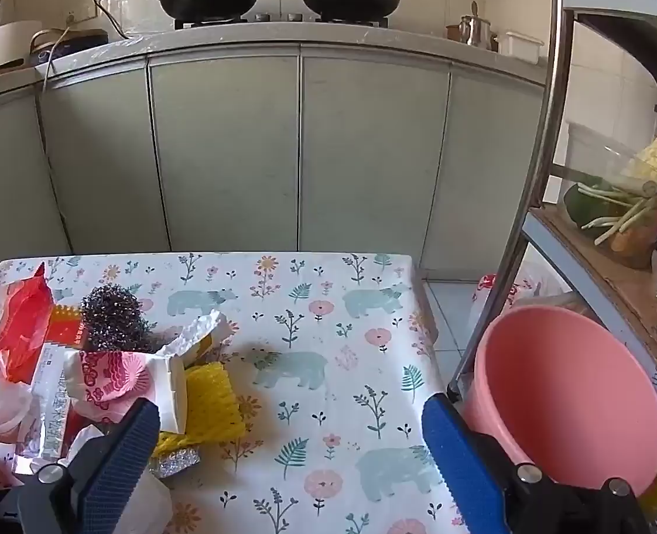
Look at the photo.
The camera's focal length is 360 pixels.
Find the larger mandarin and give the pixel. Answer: The camera can't see the larger mandarin from here.
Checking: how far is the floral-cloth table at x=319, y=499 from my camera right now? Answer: 18.0 centimetres, roughly.
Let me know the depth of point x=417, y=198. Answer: 102.4 centimetres.
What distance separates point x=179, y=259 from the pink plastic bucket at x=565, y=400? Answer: About 47.0 centimetres.
